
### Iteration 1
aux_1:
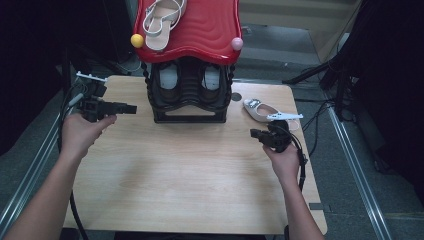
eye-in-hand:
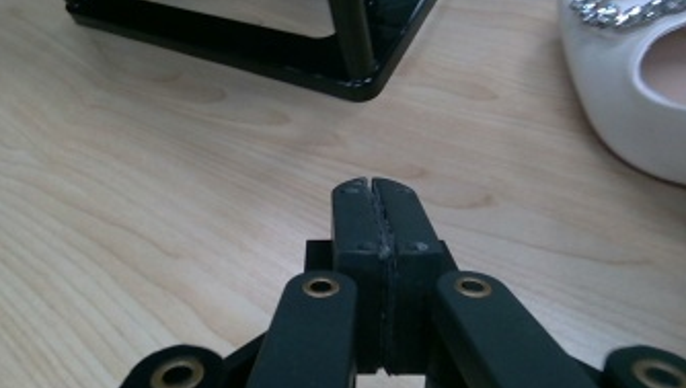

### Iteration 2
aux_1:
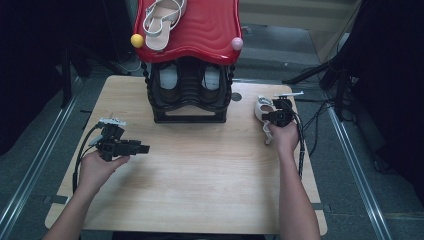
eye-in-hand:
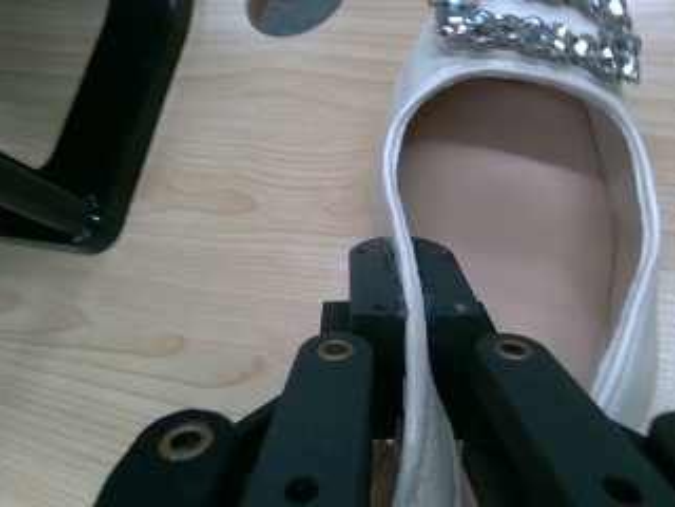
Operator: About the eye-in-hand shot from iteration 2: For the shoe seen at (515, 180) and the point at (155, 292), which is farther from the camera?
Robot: the point at (155, 292)
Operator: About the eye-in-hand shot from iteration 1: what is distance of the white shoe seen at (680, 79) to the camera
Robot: 20.4 centimetres
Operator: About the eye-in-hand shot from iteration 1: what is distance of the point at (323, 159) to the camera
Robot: 23.4 centimetres
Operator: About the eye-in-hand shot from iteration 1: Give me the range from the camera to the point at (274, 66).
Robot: 26.3 centimetres
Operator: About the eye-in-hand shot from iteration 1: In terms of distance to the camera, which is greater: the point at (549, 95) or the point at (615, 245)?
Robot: the point at (549, 95)
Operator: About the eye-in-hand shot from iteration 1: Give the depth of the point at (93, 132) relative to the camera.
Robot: 27.8 centimetres
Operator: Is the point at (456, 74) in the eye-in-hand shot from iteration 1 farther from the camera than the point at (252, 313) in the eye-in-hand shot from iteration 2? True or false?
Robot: true
